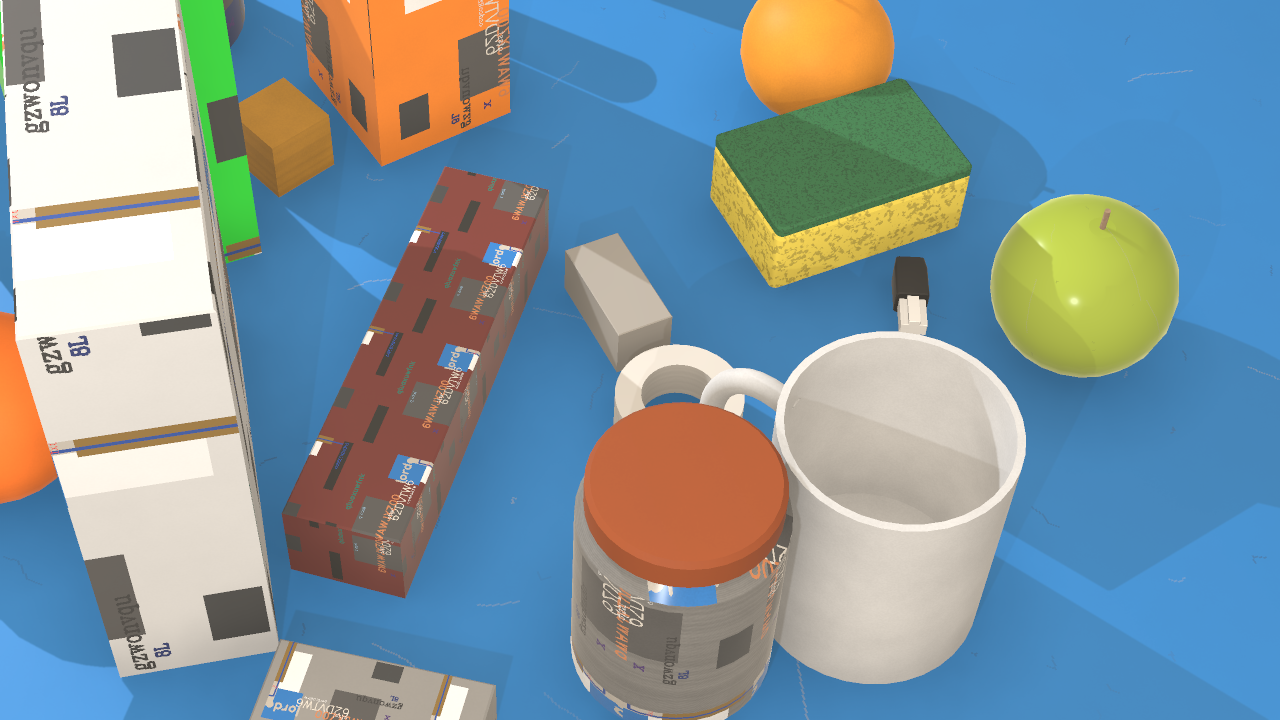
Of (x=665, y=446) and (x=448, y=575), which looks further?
(x=448, y=575)

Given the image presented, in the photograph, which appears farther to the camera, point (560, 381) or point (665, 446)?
point (560, 381)

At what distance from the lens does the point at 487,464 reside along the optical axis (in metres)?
0.838

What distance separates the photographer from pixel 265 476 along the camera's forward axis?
830 mm

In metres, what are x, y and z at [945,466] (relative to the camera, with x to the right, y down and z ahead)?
(0.120, 0.042, 0.797)

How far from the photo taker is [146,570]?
2.358ft

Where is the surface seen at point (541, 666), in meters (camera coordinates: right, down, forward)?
(-0.038, 0.117, 0.779)

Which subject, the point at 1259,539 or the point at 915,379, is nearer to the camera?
the point at 915,379

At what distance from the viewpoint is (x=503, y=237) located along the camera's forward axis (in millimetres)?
864

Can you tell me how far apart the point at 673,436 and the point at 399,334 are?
16.5 centimetres

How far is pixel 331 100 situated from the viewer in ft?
3.166

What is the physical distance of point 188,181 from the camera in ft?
2.153

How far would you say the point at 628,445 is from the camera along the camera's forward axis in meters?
0.707

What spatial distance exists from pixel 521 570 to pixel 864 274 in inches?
8.62

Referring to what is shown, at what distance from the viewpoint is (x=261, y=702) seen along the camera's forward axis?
2.411 feet

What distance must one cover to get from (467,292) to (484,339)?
0.026 metres

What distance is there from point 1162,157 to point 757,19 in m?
0.205

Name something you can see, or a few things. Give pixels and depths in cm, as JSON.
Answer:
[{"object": "jar", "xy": [678, 563], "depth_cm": 67.8}, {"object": "sponge", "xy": [838, 181], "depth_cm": 89.2}]
